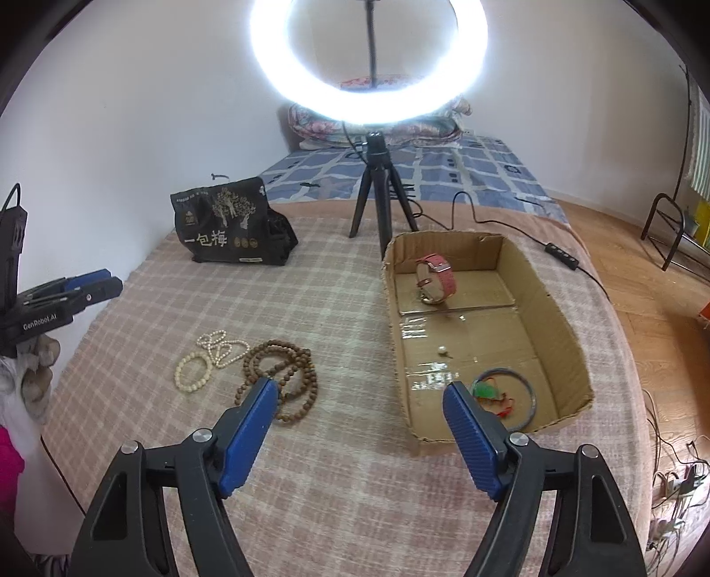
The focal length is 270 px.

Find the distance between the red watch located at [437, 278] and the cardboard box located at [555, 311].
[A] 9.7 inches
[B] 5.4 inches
[B] 5.4 inches
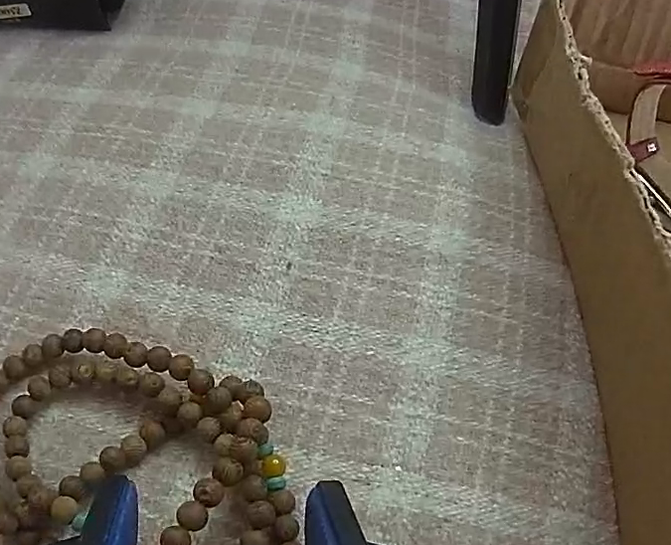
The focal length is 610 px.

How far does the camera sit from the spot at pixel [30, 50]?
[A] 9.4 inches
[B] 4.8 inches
[A] 9.4 inches
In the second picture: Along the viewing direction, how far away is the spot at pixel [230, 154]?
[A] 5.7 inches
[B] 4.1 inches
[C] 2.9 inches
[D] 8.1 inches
[D] 8.1 inches
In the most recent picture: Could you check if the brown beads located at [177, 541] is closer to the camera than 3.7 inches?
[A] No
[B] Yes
[A] No
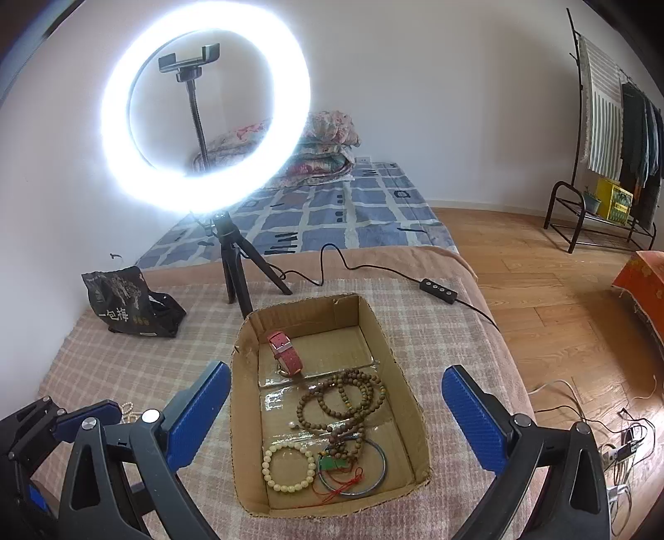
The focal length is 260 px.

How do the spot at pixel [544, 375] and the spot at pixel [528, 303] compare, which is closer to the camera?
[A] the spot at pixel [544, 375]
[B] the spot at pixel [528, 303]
[A] the spot at pixel [544, 375]
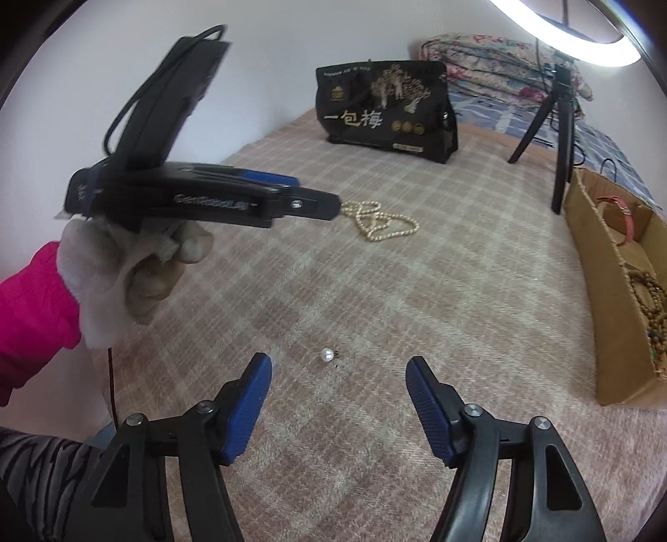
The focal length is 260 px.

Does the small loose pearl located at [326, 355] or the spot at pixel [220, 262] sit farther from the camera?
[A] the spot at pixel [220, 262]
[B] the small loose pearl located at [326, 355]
[A] the spot at pixel [220, 262]
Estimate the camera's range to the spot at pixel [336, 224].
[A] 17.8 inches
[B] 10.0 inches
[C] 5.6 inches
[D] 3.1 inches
[B] 10.0 inches
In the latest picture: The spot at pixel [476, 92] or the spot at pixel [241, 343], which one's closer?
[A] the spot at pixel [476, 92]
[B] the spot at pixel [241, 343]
[B] the spot at pixel [241, 343]
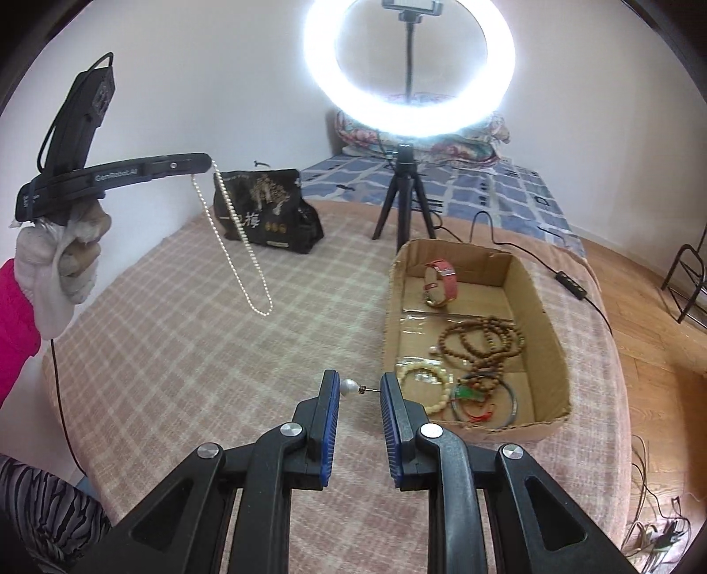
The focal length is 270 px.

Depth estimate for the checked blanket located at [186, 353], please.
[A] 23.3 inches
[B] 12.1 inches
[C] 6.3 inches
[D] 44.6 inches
[B] 12.1 inches
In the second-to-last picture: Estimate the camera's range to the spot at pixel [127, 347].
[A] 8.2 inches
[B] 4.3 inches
[A] 8.2 inches
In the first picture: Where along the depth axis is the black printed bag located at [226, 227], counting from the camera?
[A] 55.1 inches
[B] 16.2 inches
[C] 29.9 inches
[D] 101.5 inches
[B] 16.2 inches
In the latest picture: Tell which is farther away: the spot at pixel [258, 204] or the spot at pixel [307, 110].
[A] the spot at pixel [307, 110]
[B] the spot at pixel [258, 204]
[A] the spot at pixel [307, 110]
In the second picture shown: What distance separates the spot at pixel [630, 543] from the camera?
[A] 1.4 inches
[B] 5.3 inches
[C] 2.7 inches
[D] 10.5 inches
[B] 5.3 inches
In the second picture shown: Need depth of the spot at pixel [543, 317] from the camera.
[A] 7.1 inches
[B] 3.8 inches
[A] 7.1 inches
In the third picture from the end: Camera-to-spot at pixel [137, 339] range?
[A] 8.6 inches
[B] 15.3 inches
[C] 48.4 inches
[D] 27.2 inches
[B] 15.3 inches
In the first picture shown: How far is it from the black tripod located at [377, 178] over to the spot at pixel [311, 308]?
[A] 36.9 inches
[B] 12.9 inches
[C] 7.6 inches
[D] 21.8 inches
[C] 7.6 inches
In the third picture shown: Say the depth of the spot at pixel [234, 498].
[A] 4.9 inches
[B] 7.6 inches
[B] 7.6 inches
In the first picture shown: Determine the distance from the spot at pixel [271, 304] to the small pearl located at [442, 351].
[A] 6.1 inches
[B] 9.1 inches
[B] 9.1 inches
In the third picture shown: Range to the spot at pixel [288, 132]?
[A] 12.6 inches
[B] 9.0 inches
[B] 9.0 inches
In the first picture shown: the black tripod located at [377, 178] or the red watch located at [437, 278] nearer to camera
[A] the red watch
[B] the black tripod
[A] the red watch
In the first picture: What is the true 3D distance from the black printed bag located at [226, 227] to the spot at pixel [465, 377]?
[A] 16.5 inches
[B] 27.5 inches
[A] 16.5 inches
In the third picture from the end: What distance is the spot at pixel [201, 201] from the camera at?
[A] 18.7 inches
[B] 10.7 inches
[B] 10.7 inches
